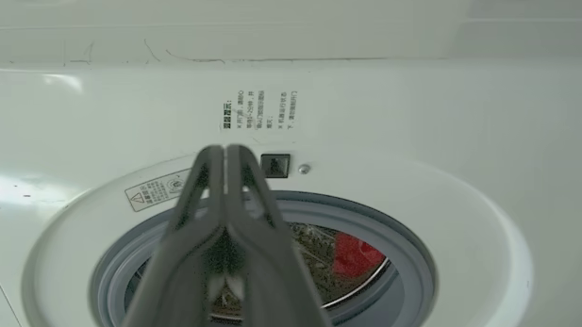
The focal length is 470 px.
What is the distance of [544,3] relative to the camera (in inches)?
14.88

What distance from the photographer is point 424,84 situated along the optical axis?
302 millimetres

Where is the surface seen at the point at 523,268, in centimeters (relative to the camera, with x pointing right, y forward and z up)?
(20.6, 45.8, -9.2)

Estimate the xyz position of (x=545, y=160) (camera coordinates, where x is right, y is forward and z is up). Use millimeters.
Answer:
(179, 360, 3)

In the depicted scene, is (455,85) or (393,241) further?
(393,241)

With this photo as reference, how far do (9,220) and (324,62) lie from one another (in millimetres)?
269

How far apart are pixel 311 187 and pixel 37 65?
22.0 centimetres

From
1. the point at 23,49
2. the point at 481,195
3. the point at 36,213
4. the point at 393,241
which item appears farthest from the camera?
the point at 393,241

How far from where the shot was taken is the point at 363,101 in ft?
0.998

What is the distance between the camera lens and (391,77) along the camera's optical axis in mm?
296

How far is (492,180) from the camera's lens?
367 millimetres

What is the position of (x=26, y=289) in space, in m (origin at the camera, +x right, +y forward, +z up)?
(-0.244, 0.409, -0.118)

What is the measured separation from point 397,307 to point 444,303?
4.7 cm

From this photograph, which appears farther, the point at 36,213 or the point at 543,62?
the point at 36,213

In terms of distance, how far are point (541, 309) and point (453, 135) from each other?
0.266m

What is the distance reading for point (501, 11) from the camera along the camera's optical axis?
361 mm

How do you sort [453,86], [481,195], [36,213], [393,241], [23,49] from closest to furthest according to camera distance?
[23,49] < [453,86] < [36,213] < [481,195] < [393,241]

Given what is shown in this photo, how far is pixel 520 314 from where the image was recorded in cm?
49.9

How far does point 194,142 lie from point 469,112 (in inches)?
7.11

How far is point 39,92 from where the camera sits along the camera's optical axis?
0.887 feet

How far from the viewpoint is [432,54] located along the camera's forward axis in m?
0.299

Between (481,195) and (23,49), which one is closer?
(23,49)

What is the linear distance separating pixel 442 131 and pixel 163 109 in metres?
0.186
